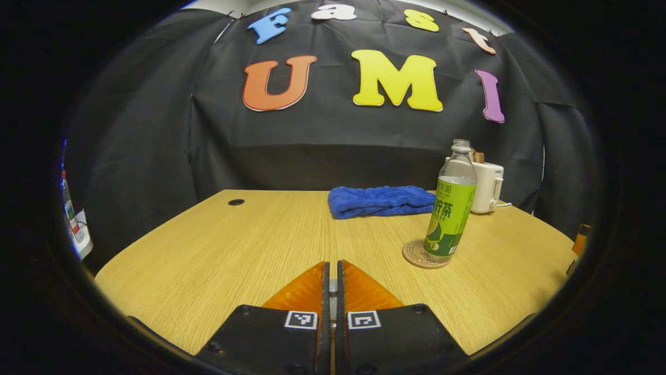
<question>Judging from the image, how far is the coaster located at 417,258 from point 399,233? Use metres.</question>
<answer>About 0.099 m apart.</answer>
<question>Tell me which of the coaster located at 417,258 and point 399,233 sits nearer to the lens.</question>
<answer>Closer: the coaster located at 417,258</answer>
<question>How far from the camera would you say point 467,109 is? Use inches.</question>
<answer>Roughly 19.2 in.</answer>
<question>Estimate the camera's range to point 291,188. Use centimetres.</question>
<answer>It's about 63.3 cm away.</answer>
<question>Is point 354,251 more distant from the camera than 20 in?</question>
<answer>no</answer>
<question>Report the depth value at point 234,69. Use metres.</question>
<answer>The depth is 0.526 m.</answer>
